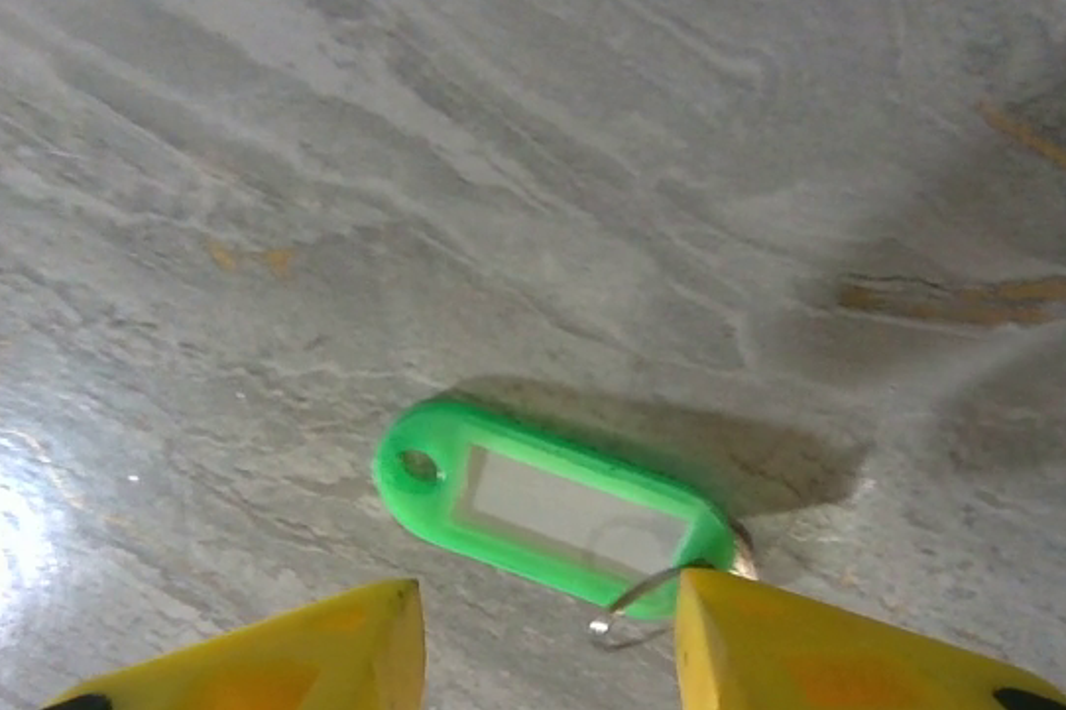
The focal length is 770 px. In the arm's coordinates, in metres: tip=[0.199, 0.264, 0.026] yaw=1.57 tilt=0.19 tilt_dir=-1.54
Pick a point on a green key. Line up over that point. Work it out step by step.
Green key: pixel (549, 508)
Where the gripper would land: (567, 538)
Gap right in the image ≈ -0.002 m
Gap up in the image ≈ 0.005 m
Image right, in the arm's axes = (cos(yaw), sin(yaw)) = (cos(1.57), sin(1.57)) = (0.001, 1.000)
Image up, in the arm's axes = (-sin(yaw), cos(yaw)) = (-1.000, 0.001)
Move = gap right × image right + gap up × image up = -0.002 × (0.001, 1.000) + 0.005 × (-1.000, 0.001) = (-0.005, -0.002) m
New position = tip + move = (0.199, 0.264) + (-0.005, -0.002) = (0.194, 0.262) m
Length of the move = √((-0.005)² + (-0.002)²) = 0.005 m
Lined up before the move (within 0.02 m)? 0.005 < 0.02, so yes
